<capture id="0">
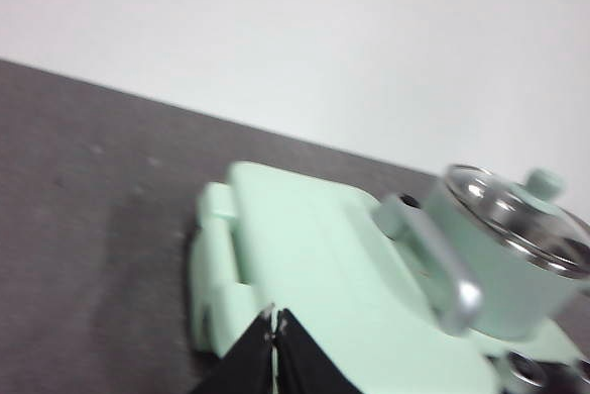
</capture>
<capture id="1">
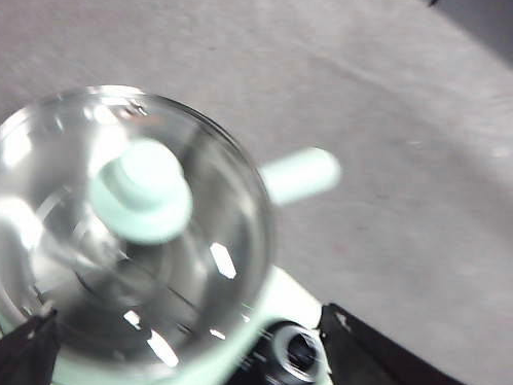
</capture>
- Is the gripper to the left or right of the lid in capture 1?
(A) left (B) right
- B
